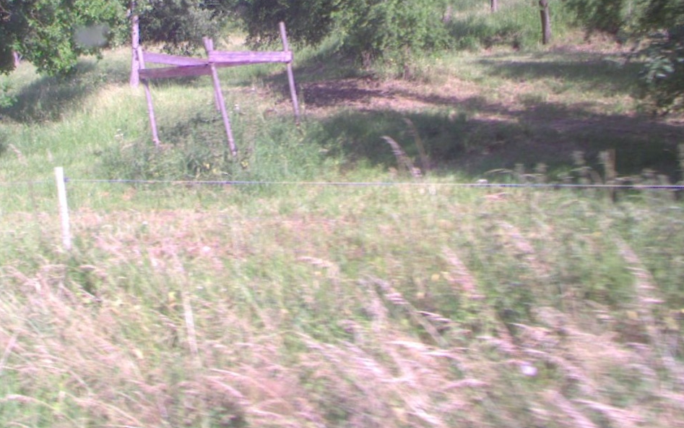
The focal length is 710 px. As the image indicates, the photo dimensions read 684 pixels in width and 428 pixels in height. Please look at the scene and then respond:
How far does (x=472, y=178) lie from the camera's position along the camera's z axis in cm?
914

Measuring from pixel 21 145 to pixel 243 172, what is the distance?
6.81 meters

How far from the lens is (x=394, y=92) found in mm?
16424

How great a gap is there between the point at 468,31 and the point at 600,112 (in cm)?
1422

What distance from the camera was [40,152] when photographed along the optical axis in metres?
13.5

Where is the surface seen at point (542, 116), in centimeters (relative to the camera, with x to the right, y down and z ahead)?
(351, -167, 1295)

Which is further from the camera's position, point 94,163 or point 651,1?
point 94,163

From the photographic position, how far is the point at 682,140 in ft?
35.5

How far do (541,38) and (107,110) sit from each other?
15.5 metres

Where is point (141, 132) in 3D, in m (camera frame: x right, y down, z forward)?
(-3.33, -1.30, 11.47)

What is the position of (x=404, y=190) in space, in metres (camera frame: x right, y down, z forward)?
(0.71, -0.27, 8.49)

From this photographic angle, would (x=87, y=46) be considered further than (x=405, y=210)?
Yes

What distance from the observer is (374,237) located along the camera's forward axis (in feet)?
21.7

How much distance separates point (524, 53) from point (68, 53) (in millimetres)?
14251

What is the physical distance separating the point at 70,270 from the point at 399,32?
9778 mm

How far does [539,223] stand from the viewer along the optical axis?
7.17 meters

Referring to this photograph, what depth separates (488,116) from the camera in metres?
13.4

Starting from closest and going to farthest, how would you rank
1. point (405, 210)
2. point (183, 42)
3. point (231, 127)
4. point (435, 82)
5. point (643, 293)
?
point (643, 293) → point (405, 210) → point (231, 127) → point (435, 82) → point (183, 42)

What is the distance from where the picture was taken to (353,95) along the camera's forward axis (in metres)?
16.5

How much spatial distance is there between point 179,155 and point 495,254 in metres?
5.31

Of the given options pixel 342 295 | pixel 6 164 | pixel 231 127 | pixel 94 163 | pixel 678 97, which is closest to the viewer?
pixel 342 295

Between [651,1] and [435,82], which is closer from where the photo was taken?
[651,1]

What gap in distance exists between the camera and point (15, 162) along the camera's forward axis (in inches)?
517
